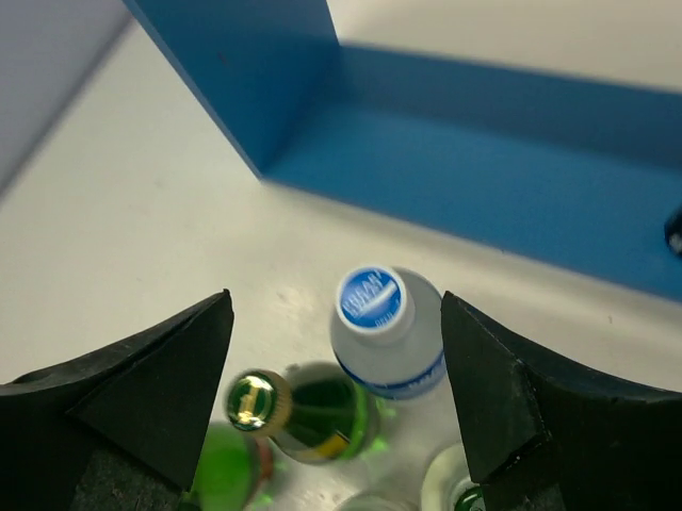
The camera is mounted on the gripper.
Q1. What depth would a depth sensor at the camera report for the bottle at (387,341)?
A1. 17.3 cm

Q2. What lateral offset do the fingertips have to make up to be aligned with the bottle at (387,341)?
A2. Right: 2.1 cm

